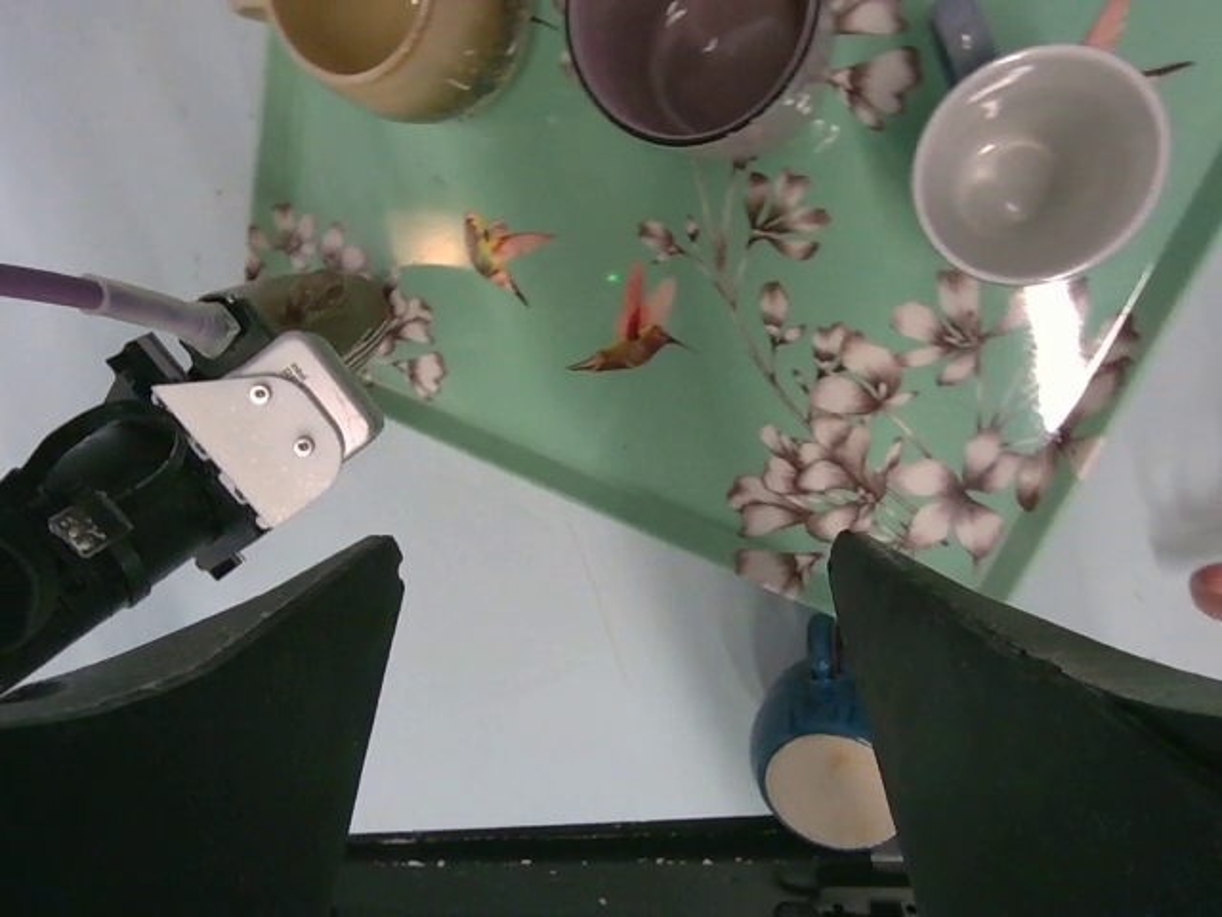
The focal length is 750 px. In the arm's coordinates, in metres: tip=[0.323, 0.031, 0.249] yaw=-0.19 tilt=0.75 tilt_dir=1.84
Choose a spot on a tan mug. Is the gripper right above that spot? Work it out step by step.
Tan mug: pixel (409, 58)
Spot straight below the gripper: (803, 393)
Gap right in the picture ≈ -0.141 m
Gap up in the picture ≈ 0.138 m
Picture right, in the arm's axes = (cos(yaw), sin(yaw)) = (cos(-0.19), sin(-0.19)) = (0.982, -0.189)
Picture up, in the arm's axes = (-sin(yaw), cos(yaw)) = (0.189, 0.982)
Move = gap right * picture right + gap up * picture up = -0.141 * (0.982, -0.189) + 0.138 * (0.189, 0.982) = (-0.112, 0.162) m
Goal = tip + move = (0.323, 0.031) + (-0.112, 0.162) = (0.211, 0.193) m
Length of the move = sqrt((-0.112)^2 + 0.162^2) = 0.197 m
Lined up (within 0.02 m)? 0.197 >= 0.02, so no
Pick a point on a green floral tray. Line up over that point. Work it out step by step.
Green floral tray: pixel (850, 386)
Spot straight below the gripper: (803, 393)
Gap right in the picture ≈ 0.022 m
Gap up in the picture ≈ 0.004 m
Picture right, in the arm's axes = (cos(yaw), sin(yaw)) = (cos(-0.19), sin(-0.19)) = (0.982, -0.189)
Picture up, in the arm's axes = (-sin(yaw), cos(yaw)) = (0.189, 0.982)
Move = gap right * picture right + gap up * picture up = 0.022 * (0.982, -0.189) + 0.004 * (0.189, 0.982) = (0.022, 0.000) m
Goal = tip + move = (0.323, 0.031) + (0.022, 0.000) = (0.345, 0.031) m
Length of the move = sqrt(0.022^2 + 0.000^2) = 0.022 m
Lined up to begin with (within 0.02 m)? 0.022 >= 0.02, so no
